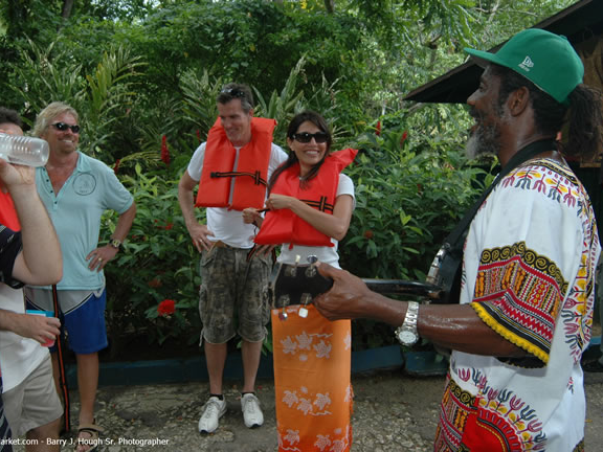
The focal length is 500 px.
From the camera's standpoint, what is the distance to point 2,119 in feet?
8.23

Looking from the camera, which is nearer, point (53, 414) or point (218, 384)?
point (53, 414)

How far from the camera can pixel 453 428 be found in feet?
4.65

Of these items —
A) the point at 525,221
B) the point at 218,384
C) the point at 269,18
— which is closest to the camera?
the point at 525,221

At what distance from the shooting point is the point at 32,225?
1.69m

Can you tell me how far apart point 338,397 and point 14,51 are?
10.4m

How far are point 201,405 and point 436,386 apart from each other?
1.87 metres

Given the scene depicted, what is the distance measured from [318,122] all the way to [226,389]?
2.26 m

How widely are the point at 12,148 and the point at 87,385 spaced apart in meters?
1.86

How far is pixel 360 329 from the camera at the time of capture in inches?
167

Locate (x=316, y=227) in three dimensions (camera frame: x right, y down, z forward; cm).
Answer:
(8, 1, 274)

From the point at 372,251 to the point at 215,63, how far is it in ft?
23.0

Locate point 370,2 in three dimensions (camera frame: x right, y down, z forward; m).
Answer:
(1.36, -4.44, 9.86)

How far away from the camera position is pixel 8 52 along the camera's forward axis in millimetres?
9930

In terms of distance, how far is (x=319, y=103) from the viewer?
8.43 meters

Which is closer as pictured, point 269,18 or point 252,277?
point 252,277

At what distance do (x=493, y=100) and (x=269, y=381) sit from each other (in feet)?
10.7

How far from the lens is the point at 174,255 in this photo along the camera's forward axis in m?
3.87

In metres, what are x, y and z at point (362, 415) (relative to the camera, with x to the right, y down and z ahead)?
(0.44, 1.37, 3.59)

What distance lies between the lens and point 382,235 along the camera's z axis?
3.93m

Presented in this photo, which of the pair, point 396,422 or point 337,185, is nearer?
point 337,185

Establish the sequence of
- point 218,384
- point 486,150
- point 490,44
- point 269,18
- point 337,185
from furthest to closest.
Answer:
point 490,44
point 269,18
point 218,384
point 337,185
point 486,150

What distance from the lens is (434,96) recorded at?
23.0 feet
